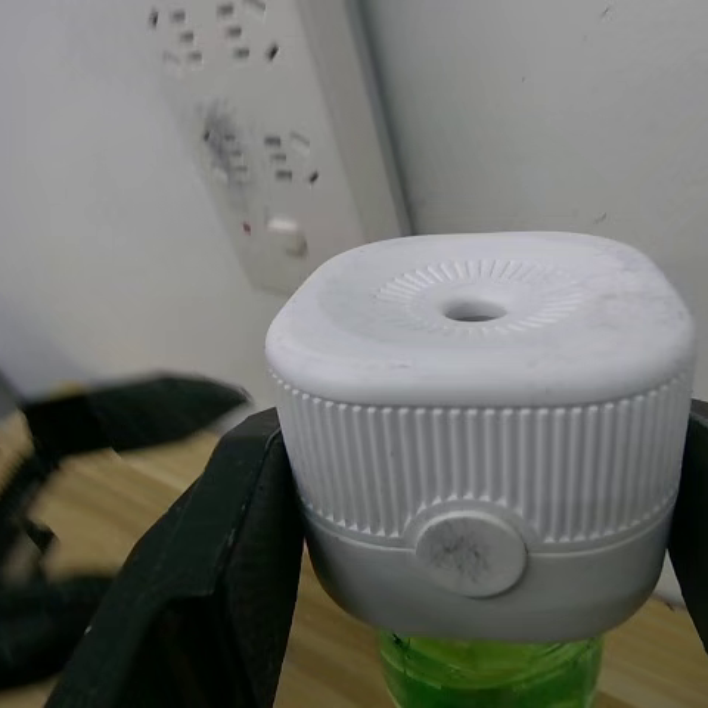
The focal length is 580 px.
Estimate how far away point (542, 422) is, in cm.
6.2
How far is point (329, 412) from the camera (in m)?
0.066
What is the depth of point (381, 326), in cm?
7.3
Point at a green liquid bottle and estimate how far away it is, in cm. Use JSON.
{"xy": [490, 668], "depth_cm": 8.1}
